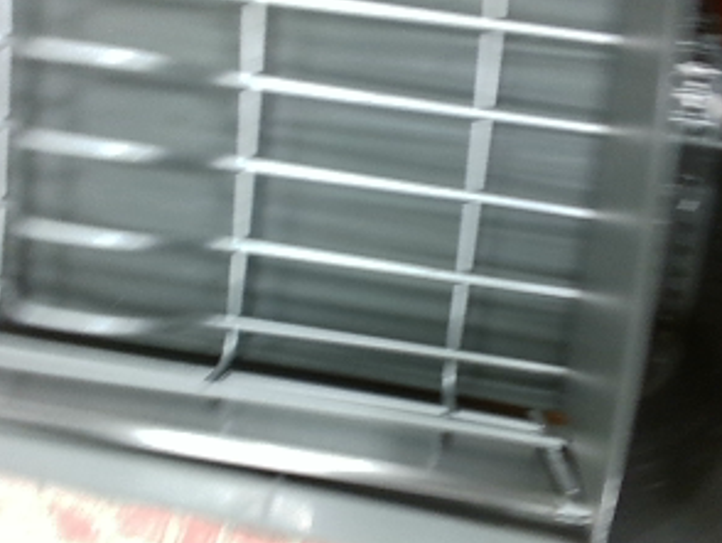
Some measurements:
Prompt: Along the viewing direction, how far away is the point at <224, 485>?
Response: 22.4 centimetres

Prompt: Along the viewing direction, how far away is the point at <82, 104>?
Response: 29.8 centimetres

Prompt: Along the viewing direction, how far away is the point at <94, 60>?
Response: 24.7 centimetres

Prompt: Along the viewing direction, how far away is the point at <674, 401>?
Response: 25.8 centimetres

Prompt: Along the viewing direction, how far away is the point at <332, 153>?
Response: 29.1 centimetres

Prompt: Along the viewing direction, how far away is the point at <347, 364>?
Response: 30.0 centimetres

